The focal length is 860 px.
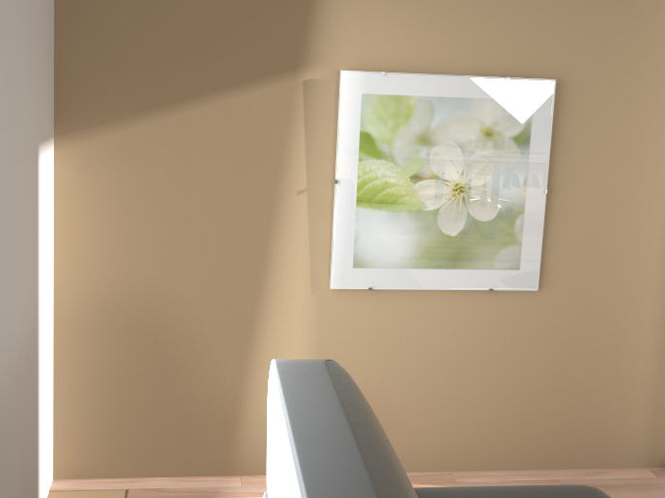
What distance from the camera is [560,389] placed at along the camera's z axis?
11.5ft

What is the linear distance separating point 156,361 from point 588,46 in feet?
6.58

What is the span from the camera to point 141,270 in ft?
10.4

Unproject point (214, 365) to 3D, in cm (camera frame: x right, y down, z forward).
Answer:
(-44, 43, 328)

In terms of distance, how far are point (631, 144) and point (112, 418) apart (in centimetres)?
223

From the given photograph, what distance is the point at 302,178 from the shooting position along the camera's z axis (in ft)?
10.4

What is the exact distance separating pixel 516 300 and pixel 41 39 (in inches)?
78.3

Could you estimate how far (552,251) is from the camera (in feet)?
11.1

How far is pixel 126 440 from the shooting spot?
329 centimetres

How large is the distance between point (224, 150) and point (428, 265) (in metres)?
0.88

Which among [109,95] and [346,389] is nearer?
[346,389]

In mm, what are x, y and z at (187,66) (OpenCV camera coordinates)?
(-516, -652, 3033)

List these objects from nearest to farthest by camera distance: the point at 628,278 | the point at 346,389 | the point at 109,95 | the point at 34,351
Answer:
the point at 346,389 < the point at 34,351 < the point at 109,95 < the point at 628,278

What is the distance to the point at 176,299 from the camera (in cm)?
321

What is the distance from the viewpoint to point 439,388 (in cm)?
343

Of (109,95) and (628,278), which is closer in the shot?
(109,95)

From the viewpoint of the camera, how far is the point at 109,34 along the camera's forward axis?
2970mm

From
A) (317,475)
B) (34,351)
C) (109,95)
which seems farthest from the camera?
(109,95)

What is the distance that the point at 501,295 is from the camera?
339 cm

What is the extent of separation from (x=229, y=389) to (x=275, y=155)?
0.91 meters

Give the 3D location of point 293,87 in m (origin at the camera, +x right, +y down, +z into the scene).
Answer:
(-0.14, -0.59, 3.10)

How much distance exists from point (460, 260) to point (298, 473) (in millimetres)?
1827

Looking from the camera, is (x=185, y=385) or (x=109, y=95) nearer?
(x=109, y=95)
